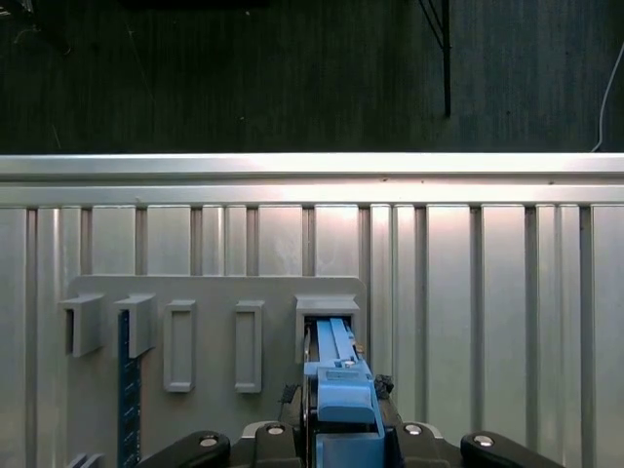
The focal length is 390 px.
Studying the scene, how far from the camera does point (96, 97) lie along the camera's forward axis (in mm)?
1095

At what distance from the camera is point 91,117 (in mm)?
1094

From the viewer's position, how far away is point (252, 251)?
274mm

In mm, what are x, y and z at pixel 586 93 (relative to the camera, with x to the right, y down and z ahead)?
(803, -426, 1117)

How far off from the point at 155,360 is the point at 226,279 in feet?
0.243

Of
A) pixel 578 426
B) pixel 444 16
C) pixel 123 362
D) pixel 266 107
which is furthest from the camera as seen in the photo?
pixel 266 107

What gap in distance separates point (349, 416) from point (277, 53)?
115.1 cm

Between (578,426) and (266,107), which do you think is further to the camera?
(266,107)

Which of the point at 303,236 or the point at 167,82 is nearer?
the point at 303,236

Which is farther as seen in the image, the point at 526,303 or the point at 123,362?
the point at 526,303

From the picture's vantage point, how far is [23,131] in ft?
3.590

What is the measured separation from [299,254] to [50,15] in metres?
1.293

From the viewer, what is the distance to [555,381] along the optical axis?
273 mm

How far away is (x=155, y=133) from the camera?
3.587 ft

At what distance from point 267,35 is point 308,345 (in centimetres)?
110.4

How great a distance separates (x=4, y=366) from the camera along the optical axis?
10.65 inches

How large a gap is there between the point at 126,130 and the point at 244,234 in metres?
1.000

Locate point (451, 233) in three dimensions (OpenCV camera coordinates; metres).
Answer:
(0.100, -0.004, 0.275)

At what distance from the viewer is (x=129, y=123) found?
43.06 inches

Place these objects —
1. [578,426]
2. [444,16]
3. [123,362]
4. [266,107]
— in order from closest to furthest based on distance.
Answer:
[123,362] < [578,426] < [444,16] < [266,107]

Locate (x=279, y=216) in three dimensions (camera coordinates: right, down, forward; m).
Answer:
(-0.023, -0.015, 0.273)

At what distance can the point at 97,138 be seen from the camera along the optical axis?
1.093 meters

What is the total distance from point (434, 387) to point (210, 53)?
1.109 meters
